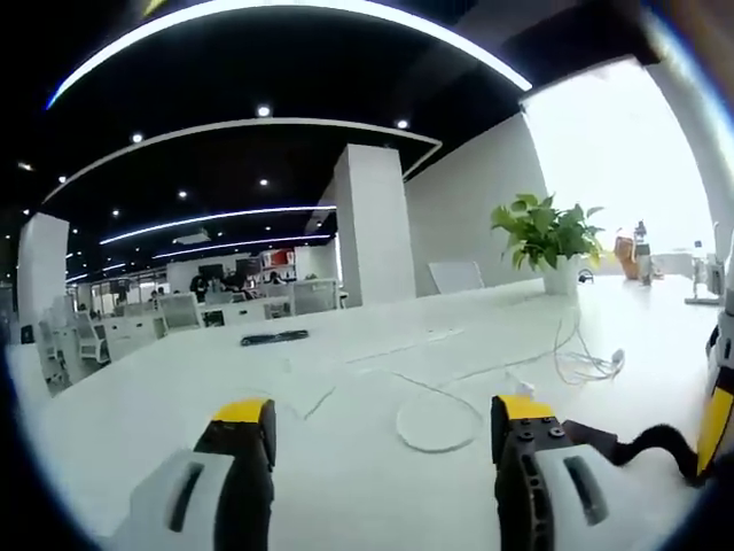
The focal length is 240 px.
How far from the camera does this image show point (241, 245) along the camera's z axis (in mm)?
4770

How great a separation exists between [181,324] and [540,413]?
2374 millimetres

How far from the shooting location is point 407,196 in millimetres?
3861

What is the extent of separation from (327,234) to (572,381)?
516.5cm

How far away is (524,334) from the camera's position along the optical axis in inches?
12.65

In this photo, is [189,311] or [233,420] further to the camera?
[189,311]

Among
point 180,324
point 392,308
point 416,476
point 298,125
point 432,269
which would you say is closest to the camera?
point 416,476

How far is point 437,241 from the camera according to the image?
11.089ft

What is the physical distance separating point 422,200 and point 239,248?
407.6 cm

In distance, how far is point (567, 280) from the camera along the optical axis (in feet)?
1.947

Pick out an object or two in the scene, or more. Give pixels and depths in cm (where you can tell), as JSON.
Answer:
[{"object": "potted plant", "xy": [548, 239], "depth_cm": 59.8}, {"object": "white wired earphones", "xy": [587, 369]}, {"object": "strap", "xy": [642, 443]}]

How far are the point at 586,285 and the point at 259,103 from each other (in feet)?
10.142

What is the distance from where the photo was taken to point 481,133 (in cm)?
233.8

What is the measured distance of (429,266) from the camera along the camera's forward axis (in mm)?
1380

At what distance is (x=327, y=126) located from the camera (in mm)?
2520

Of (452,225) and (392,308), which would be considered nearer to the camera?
(392,308)

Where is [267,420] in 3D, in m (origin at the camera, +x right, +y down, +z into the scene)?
(-0.047, 0.056, 0.085)

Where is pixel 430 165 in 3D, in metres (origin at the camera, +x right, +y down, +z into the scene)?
(0.791, -1.872, 3.246)
